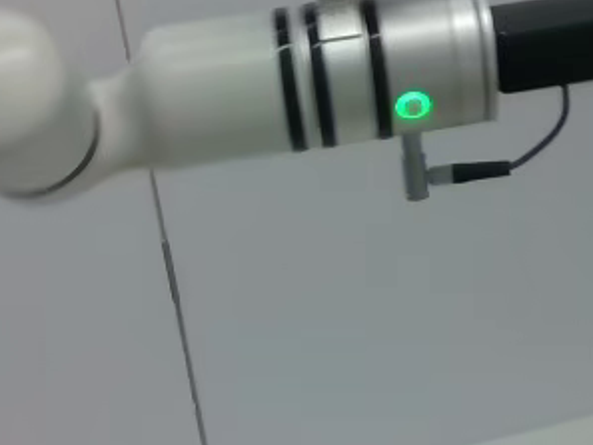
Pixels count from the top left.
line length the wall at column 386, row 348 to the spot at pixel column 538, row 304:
5.1 inches
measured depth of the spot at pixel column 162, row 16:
33.8 inches
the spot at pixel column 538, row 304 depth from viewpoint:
37.5 inches
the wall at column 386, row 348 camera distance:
36.4 inches
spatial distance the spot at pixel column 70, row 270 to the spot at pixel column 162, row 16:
7.4 inches
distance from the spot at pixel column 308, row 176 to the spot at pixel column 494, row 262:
6.5 inches
